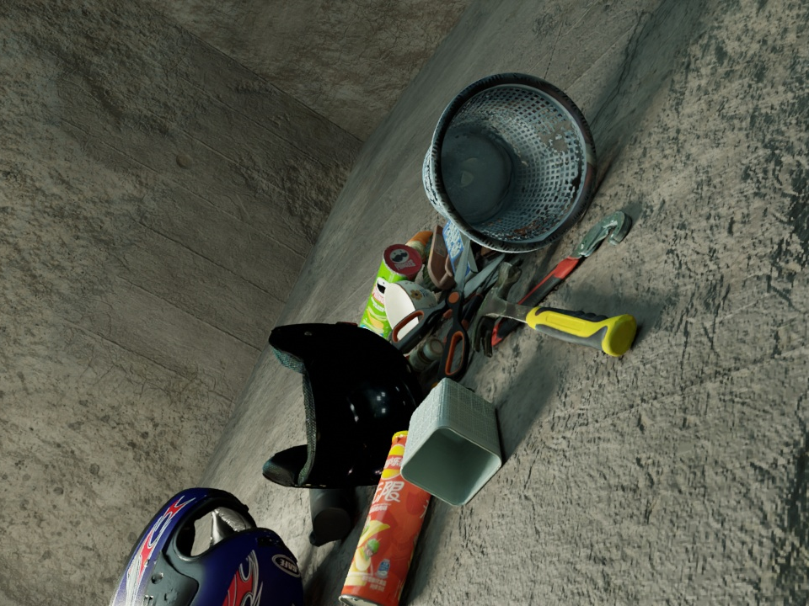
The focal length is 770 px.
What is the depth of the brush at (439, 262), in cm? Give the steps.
Edges: (436, 225), (450, 289)
Actual span across the line of sight ~ 11.5 cm
Apparent span = sqrt((450 - 436)**2 + (289 - 225)**2) = 66 px
Distance from the camera = focal length * actual span / apparent span = 770 * 11.5 / 66 = 134.2 cm
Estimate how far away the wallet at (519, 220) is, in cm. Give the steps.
Edges: (472, 223), (557, 223)
Actual span across the line of sight ~ 12.8 cm
Apparent span = 557 - 472 = 85 px
Distance from the camera = focal length * actual span / apparent span = 770 * 12.8 / 85 = 116.0 cm
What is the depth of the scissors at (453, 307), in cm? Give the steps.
Edges: (461, 234), (413, 370)
Actual span across the line of sight ~ 21.4 cm
Apparent span = sqrt((461 - 413)**2 + (370 - 234)**2) = 144 px
Distance from the camera = focal length * actual span / apparent span = 770 * 21.4 / 144 = 114.4 cm
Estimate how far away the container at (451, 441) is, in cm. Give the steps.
Edges: (481, 397), (426, 491)
Actual span across the line of sight ~ 12.8 cm
Apparent span = sqrt((481 - 426)**2 + (491 - 397)**2) = 109 px
Distance from the camera = focal length * actual span / apparent span = 770 * 12.8 / 109 = 90.4 cm
